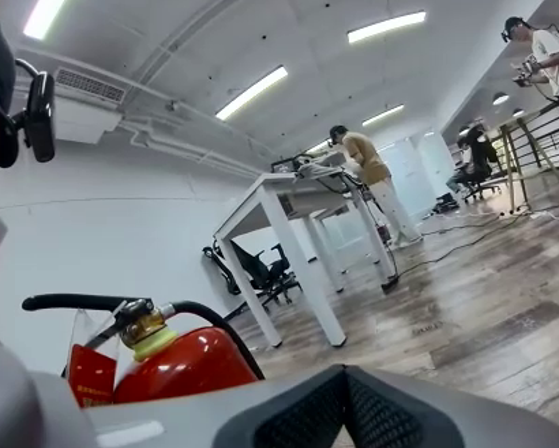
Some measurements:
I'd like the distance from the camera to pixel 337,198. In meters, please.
1.248
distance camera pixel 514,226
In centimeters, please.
78.6
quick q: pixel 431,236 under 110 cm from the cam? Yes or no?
No.
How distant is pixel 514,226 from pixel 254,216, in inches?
64.0
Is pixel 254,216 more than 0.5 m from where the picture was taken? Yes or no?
Yes.
